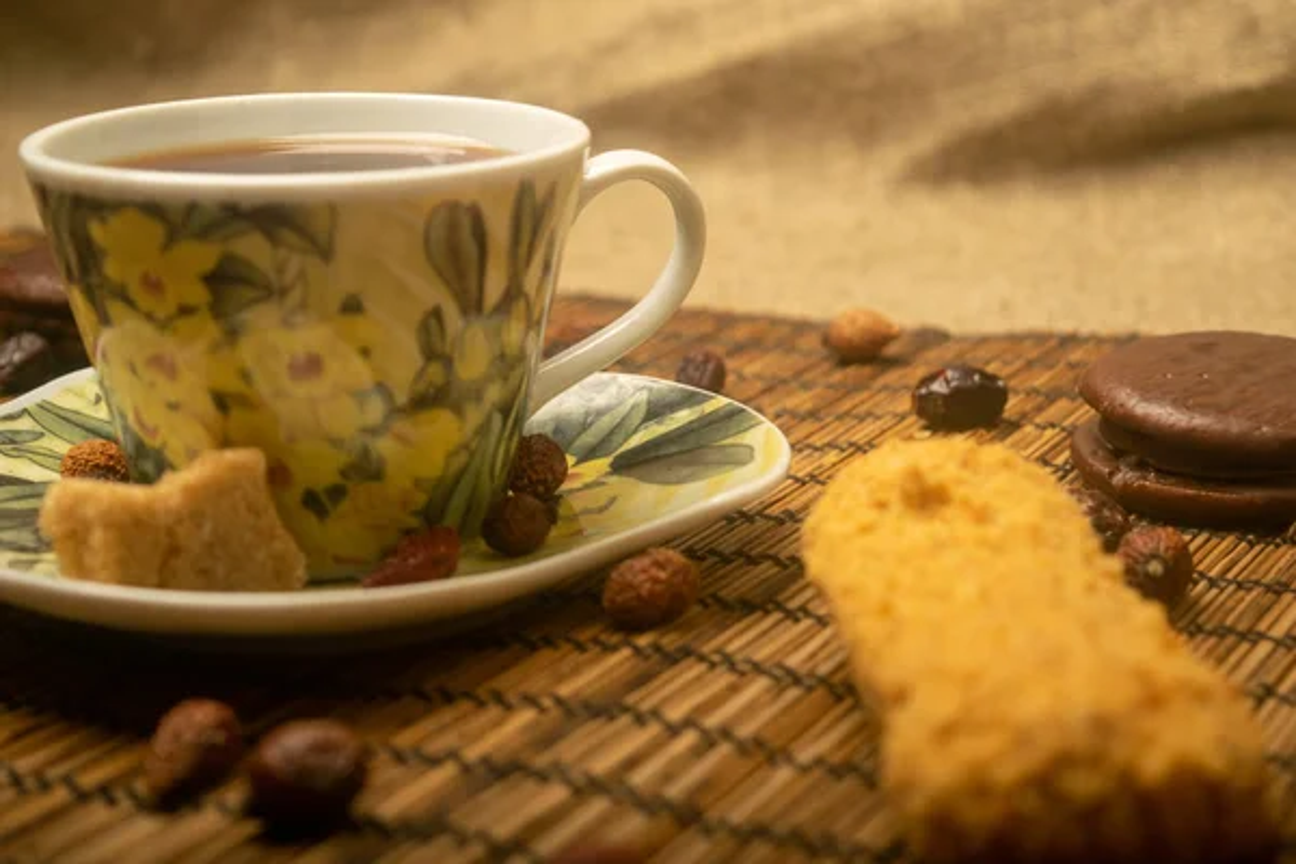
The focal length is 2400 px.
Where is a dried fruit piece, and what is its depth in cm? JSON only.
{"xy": [307, 772], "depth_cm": 31.5}
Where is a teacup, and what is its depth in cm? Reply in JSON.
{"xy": [338, 301], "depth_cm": 34.8}
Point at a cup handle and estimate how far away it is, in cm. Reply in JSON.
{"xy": [659, 290], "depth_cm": 41.1}
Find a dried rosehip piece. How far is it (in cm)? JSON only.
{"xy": [191, 750], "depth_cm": 32.5}
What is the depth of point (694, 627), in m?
0.370
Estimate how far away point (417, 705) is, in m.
0.347
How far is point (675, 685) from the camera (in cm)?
35.1
